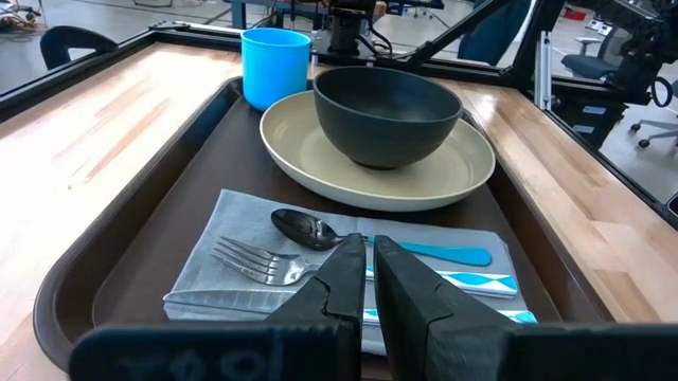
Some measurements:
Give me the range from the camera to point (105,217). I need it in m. 0.251 metres, roughly.
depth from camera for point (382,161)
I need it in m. Roughly 0.336 metres.
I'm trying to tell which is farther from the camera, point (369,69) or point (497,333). My answer is point (369,69).
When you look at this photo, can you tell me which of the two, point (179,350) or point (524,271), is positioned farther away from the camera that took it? I'd go with point (524,271).
